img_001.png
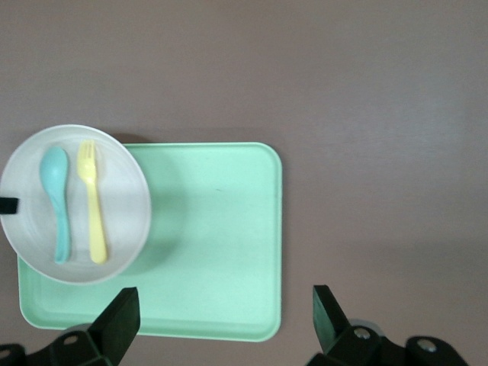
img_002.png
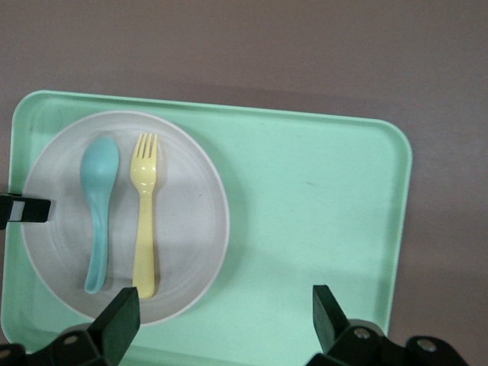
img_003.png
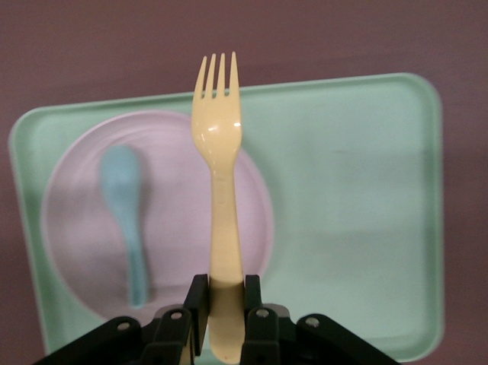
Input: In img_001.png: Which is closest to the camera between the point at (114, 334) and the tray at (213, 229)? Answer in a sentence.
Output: From the camera's viewpoint, the closer of the point at (114, 334) and the tray at (213, 229) is the point at (114, 334).
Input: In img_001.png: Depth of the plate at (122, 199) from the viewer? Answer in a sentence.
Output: The camera depth at the plate at (122, 199) is 39.9 cm.
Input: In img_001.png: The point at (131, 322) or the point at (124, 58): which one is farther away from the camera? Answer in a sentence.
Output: Out of the point at (131, 322) and the point at (124, 58), the one further from the camera is the point at (124, 58).
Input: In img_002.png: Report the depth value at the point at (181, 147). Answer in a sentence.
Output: In camera coordinates, the point at (181, 147) has a depth of 27.3 cm.
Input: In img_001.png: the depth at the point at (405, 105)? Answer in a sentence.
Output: Along the camera's viewing axis, the point at (405, 105) is 35.6 cm out.
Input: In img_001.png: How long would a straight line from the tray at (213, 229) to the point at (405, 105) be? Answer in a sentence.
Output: Between the tray at (213, 229) and the point at (405, 105), the distance is 28.4 cm.
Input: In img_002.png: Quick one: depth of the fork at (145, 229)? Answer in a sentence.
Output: The camera depth at the fork at (145, 229) is 28.0 cm.
